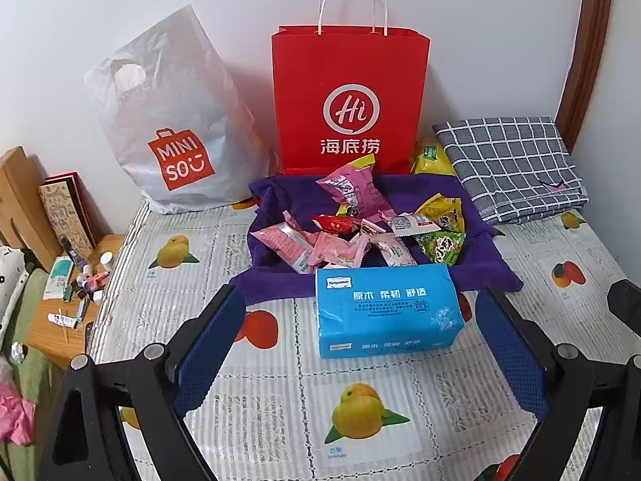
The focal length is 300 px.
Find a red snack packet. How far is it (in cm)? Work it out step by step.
Position in the image: (350, 186)
Edge pixels: (339, 168), (368, 219)
Apparent size = sqrt((368 - 339)**2 + (219 - 168)**2) = 59 px
Real size ~ 9.0 cm
Depth = focal length * real size / apparent size = 300 * 9.0 / 59 = 45.8 cm
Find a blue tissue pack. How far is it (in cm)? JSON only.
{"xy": [369, 310], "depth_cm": 29.2}
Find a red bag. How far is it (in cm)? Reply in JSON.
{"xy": [347, 86], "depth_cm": 41.0}
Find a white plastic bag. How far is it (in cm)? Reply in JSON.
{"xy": [176, 121], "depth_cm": 34.5}
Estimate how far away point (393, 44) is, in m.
0.38
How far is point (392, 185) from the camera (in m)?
0.52
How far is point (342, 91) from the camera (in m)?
0.41
